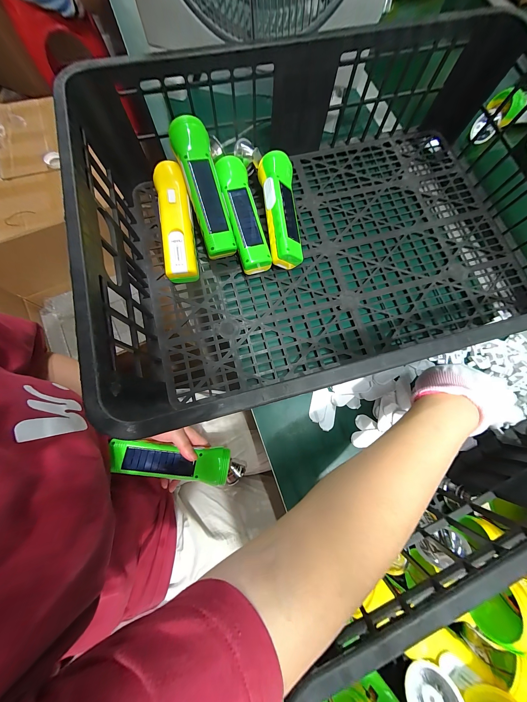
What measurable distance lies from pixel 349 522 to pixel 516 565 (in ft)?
0.37

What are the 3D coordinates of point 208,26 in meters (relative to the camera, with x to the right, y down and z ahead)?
(-0.087, -0.512, 0.354)

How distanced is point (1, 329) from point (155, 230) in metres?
0.23

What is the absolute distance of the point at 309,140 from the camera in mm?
389

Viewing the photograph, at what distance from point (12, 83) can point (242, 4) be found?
2256 mm

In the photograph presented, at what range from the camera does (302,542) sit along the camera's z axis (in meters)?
0.16

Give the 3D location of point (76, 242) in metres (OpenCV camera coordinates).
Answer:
(-0.163, -0.096, 0.197)

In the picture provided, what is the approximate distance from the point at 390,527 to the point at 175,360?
0.907ft

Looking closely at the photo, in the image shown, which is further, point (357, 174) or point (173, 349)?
point (357, 174)

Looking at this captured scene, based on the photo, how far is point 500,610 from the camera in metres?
0.21

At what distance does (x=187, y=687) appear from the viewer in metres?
0.11

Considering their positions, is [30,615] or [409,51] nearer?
[30,615]

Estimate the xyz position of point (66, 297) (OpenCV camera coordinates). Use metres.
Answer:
(-0.625, -0.169, 0.712)

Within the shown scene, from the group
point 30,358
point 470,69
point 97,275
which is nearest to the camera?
point 97,275

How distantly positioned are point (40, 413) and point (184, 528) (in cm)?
28.3

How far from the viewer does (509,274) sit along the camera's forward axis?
1.168ft

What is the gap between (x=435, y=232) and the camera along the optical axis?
1.218 ft

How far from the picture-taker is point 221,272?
0.34m

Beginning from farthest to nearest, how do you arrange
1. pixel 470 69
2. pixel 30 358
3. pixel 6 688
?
pixel 470 69 > pixel 30 358 > pixel 6 688

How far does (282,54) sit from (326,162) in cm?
15.0

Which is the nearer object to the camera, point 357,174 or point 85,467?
point 85,467

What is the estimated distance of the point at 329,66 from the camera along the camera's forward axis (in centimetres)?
29.1

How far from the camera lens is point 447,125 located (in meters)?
0.40
